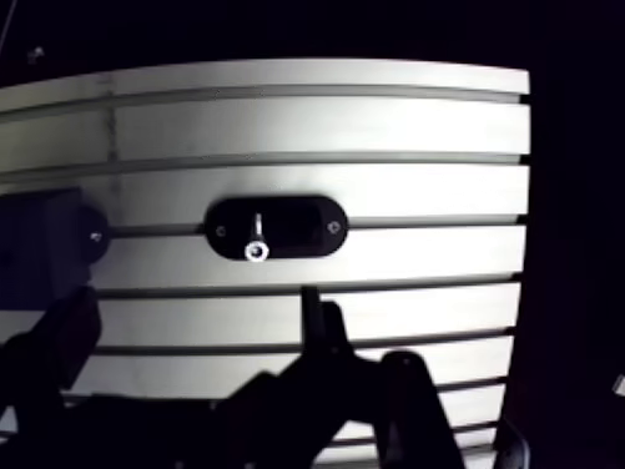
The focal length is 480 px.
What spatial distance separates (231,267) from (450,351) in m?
0.20

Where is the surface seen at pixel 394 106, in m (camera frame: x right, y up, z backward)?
(0.062, 0.095, -0.345)

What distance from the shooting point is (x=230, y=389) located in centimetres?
38.2

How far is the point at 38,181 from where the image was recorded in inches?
13.01

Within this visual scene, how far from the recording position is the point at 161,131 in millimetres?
332

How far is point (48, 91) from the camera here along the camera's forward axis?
1.035 ft

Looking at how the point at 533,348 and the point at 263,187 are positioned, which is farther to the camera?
the point at 533,348

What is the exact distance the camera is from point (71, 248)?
0.31 m

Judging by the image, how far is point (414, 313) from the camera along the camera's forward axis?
1.250 ft

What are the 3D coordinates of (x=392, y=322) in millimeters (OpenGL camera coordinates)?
(65, -71, -380)

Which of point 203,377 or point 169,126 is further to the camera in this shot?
point 203,377

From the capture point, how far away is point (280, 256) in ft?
1.13

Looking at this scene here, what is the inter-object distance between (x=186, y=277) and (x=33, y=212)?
0.427 feet

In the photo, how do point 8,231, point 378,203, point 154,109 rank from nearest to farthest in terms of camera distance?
point 8,231
point 154,109
point 378,203

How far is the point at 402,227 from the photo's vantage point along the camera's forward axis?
366mm

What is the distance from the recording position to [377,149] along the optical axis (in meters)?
0.35

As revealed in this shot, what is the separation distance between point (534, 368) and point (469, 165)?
114.3cm

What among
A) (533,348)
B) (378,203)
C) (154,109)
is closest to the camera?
(154,109)

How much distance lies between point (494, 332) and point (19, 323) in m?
0.42

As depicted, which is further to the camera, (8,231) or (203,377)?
(203,377)

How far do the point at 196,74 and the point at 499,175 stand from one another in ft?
0.81

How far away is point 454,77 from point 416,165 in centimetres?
7.6

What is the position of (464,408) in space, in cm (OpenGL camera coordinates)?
(14.3, -16.0, -40.8)
